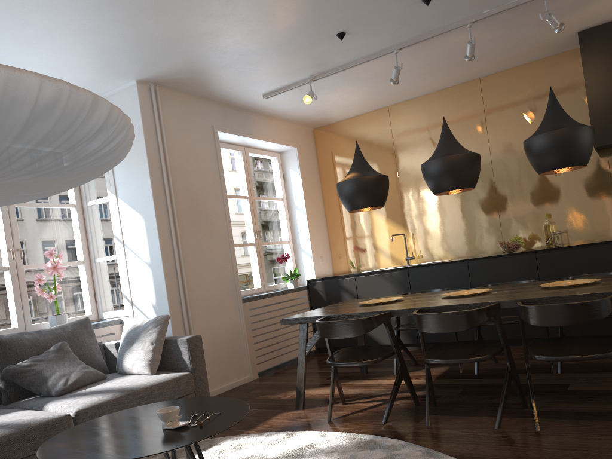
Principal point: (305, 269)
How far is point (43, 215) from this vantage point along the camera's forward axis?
49.1 m

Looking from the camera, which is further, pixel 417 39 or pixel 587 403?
pixel 417 39

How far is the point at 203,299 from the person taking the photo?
15.8 ft

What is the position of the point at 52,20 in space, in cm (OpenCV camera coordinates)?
(-158, -156, 331)

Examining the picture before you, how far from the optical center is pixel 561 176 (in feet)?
17.5

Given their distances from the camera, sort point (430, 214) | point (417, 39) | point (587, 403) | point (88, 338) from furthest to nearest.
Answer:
point (430, 214) > point (417, 39) > point (88, 338) > point (587, 403)

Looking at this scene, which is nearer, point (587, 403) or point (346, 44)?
point (587, 403)

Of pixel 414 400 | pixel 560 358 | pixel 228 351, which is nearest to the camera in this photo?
pixel 560 358

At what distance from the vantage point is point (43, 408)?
3.21m

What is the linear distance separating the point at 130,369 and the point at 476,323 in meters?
2.42

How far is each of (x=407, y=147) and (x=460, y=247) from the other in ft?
4.34

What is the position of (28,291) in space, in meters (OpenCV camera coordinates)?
(-25.07, 2.00, 47.82)

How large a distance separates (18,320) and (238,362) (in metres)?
1.93

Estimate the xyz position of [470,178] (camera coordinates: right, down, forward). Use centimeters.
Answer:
(111, -61, 359)

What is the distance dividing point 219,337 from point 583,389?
3000mm

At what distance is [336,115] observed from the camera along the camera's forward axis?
6.33m

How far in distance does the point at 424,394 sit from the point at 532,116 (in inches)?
130

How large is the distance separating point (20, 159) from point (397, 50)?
12.0ft

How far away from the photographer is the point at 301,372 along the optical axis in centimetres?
390

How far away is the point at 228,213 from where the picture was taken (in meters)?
5.21

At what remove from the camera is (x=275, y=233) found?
53381 mm

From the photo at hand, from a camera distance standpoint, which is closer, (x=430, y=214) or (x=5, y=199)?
(x=5, y=199)

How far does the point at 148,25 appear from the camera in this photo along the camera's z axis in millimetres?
3544
